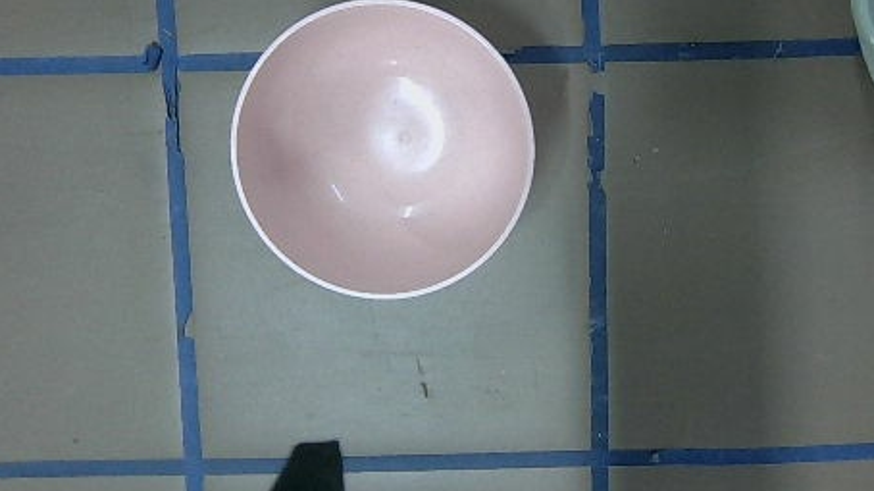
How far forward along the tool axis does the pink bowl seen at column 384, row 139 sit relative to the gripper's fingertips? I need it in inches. 13.4 in
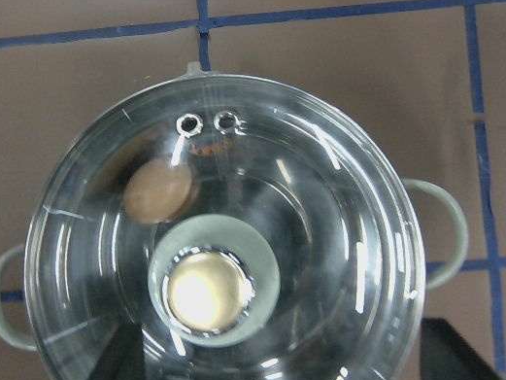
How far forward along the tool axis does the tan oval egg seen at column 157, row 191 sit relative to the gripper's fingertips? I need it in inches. 7.4 in
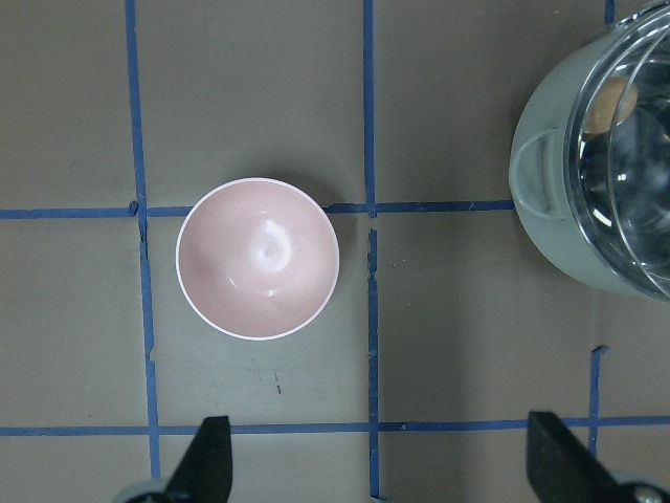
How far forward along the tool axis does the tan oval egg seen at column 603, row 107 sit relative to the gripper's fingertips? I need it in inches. 11.3 in
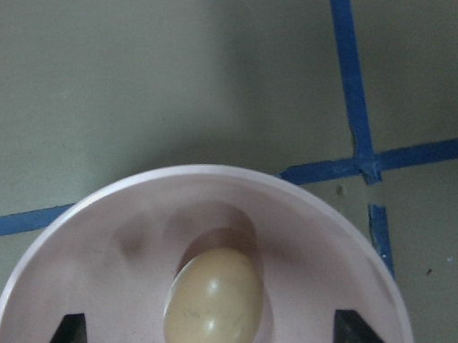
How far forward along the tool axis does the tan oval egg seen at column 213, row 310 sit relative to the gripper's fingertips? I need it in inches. 0.7 in
